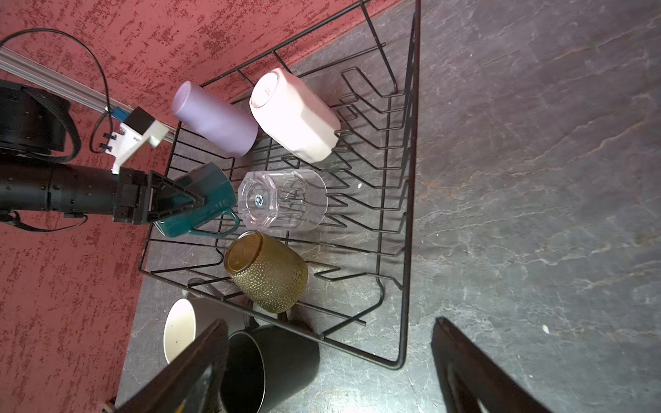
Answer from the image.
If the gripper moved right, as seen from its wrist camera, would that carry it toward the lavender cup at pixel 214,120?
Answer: no
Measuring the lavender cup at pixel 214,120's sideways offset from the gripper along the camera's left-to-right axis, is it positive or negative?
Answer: negative
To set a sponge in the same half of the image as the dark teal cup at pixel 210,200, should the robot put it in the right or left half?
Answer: left
